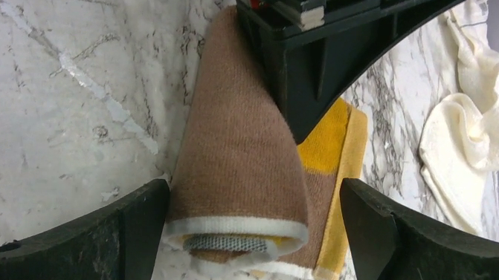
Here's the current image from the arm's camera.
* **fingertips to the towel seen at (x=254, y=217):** 2.1 cm
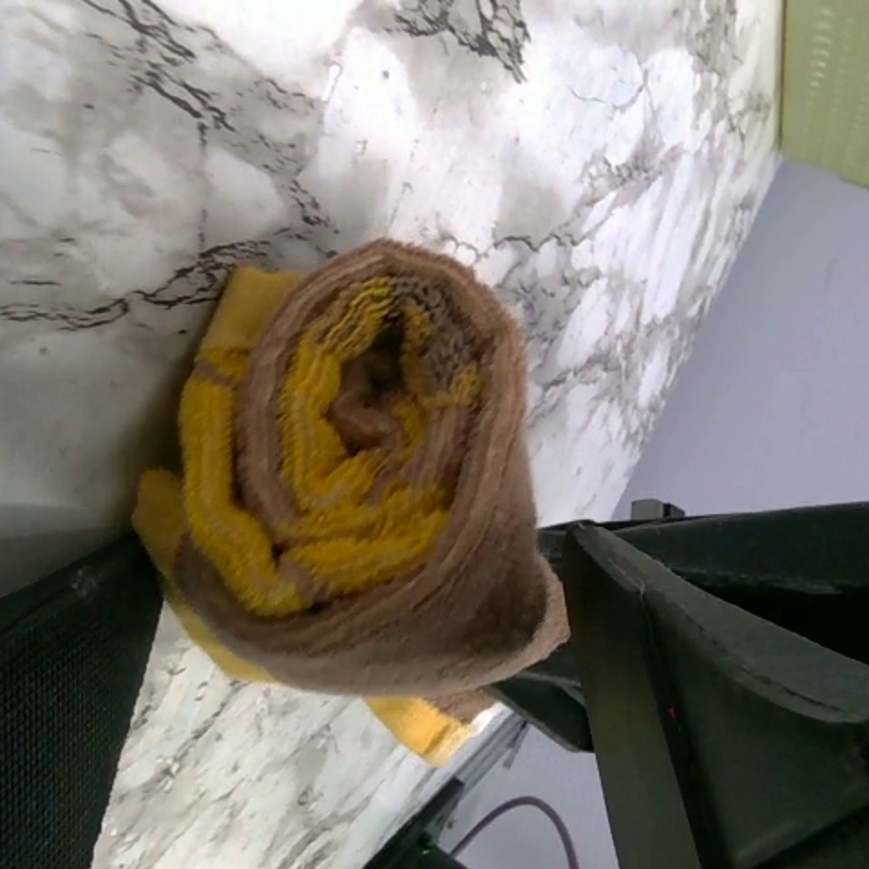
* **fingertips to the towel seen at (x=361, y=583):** 3.8 cm
